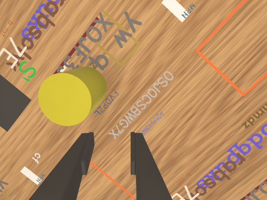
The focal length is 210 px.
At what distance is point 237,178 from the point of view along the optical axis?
0.656 ft

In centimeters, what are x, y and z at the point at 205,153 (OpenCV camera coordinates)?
(6.8, 5.0, 19.6)

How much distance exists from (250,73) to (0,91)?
0.752ft

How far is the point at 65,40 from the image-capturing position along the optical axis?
0.593ft

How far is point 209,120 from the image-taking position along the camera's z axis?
18.8 centimetres

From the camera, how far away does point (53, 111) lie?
14.3 cm

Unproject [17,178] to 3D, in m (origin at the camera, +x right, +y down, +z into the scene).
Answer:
(-0.124, 0.083, 0.220)

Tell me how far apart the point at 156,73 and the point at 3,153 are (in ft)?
0.58

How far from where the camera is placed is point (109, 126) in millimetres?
197

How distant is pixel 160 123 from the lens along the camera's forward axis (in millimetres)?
193

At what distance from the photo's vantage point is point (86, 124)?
0.20 metres

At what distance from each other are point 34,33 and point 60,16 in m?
0.03

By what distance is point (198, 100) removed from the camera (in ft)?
0.60

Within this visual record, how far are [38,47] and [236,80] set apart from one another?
0.18 metres

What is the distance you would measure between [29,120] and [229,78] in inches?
7.50

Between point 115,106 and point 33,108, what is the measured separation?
3.20 inches

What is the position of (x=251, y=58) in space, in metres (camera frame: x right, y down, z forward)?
(0.099, -0.035, 0.173)

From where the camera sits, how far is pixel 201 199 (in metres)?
0.21
